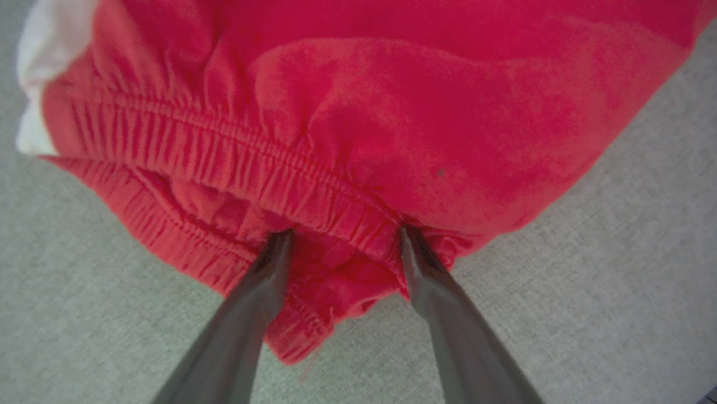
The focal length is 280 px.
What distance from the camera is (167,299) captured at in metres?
0.098

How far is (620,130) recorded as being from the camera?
94 mm

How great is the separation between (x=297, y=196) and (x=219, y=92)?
0.138 feet

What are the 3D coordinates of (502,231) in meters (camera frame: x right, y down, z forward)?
(0.050, 0.013, 0.094)

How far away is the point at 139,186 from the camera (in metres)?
0.092

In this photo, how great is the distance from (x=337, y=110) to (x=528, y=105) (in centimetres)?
6.4

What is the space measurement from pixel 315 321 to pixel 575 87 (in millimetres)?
119

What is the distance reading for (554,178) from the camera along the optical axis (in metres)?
0.094

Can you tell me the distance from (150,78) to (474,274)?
127 millimetres

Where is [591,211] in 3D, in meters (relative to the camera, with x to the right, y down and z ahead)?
(0.083, 0.006, 0.095)

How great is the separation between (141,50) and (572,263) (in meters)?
0.162

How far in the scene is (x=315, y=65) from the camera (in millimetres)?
89

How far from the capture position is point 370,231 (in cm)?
9.2

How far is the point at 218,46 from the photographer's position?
0.089 meters

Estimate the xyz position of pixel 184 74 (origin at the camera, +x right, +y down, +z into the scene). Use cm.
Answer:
(-5.7, -3.9, 8.8)

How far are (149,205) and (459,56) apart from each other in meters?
0.117

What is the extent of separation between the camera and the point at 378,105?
0.089 metres

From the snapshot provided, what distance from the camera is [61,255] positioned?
9.8 cm
